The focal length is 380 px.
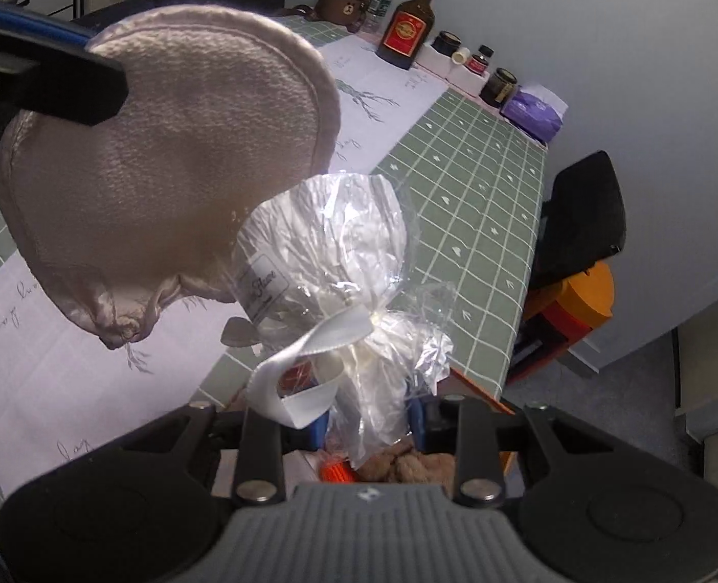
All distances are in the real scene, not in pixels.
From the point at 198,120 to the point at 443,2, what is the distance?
1016 mm

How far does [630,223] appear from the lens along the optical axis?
3.182ft

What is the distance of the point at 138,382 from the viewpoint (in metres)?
0.323

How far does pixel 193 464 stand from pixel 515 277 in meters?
0.575

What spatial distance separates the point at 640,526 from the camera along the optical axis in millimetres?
38

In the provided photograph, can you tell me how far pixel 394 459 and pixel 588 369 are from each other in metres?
1.569

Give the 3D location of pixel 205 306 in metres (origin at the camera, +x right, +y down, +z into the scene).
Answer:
(-0.163, 0.016, 0.386)

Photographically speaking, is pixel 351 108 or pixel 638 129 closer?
pixel 351 108

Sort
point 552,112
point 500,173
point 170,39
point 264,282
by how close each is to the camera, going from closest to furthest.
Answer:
point 170,39 → point 264,282 → point 500,173 → point 552,112

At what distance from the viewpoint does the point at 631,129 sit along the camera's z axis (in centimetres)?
78.0

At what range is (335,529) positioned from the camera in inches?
1.90

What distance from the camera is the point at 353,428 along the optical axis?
116 millimetres

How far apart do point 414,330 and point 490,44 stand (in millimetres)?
1011

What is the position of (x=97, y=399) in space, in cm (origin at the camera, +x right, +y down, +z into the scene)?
(-25.4, 10.5, 29.9)

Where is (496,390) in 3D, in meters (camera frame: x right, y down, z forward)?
(0.172, 0.125, 0.452)

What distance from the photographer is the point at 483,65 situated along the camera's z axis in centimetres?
82.2

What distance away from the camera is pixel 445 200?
0.606 m

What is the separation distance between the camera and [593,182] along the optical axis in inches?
27.02

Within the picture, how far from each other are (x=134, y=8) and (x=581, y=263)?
0.923 m

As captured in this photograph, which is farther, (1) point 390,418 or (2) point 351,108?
(2) point 351,108

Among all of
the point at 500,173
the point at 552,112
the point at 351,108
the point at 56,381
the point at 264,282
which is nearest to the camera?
the point at 264,282

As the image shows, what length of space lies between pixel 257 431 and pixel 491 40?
106.6 centimetres

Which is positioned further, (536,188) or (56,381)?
(536,188)
